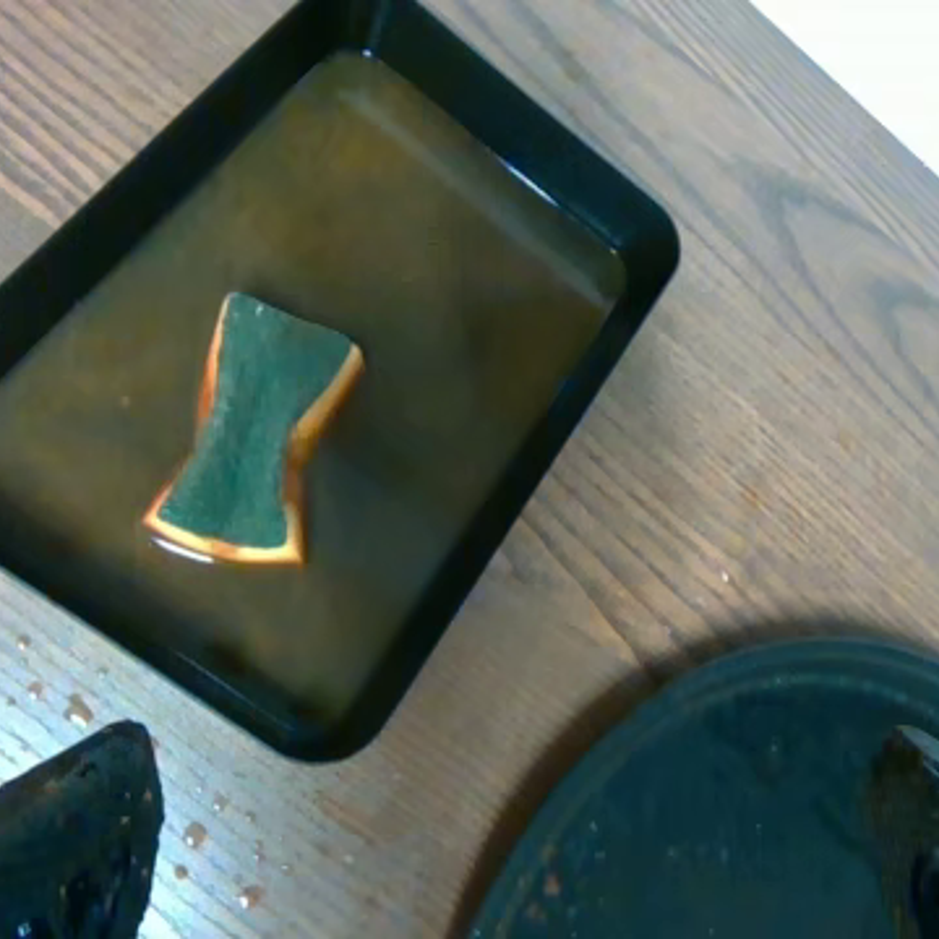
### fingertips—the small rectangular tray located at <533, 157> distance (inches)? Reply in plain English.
Measured at the fingertips, my distance to the small rectangular tray located at <533, 157> is 13.0in.

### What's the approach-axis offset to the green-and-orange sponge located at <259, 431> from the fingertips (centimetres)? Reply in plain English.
Along the tool axis, the green-and-orange sponge located at <259, 431> sits beyond the tool tip by 20.6cm.

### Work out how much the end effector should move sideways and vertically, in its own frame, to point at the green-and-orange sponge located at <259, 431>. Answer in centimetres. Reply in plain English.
In the tool frame, pointing the fingers straight at the green-and-orange sponge located at <259, 431> calls for a shift of 9.0cm left and 4.8cm down.

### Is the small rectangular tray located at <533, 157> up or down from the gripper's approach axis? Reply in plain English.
In the gripper frame, the vertical direction toward the small rectangular tray located at <533, 157> is up.

